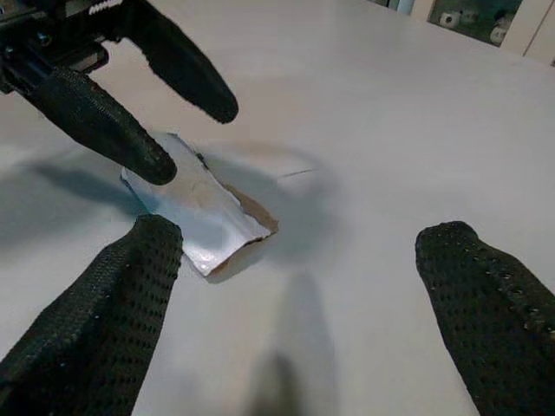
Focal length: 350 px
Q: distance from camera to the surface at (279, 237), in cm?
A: ~18.3 centimetres
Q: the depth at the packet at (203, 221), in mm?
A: ~181 millimetres
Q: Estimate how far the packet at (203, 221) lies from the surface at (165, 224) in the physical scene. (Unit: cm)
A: ~8.8 centimetres
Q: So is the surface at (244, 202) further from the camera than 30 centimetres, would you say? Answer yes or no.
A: No
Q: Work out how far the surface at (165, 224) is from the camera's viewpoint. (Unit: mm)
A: ~93 millimetres
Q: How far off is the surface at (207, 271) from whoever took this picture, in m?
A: ~0.159 metres
